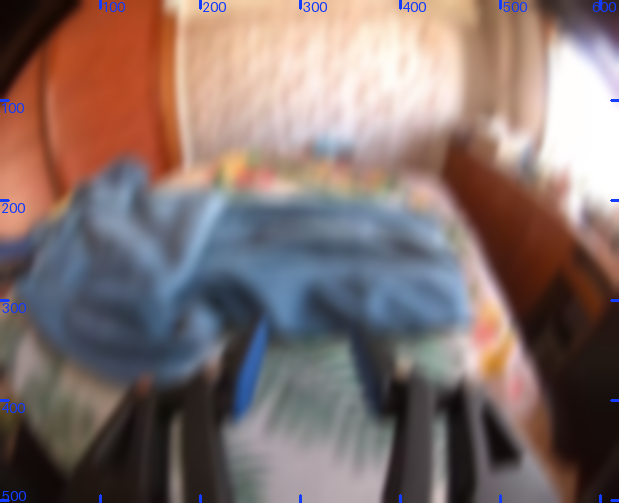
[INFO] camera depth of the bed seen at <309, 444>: 4.5 inches
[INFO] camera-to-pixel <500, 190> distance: 40.7 inches
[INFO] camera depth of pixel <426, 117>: 59.7 inches
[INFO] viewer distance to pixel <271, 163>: 49.2 inches
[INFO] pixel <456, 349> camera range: 6.6 inches
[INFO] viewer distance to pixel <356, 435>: 4.7 inches
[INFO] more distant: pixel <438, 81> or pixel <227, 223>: pixel <438, 81>
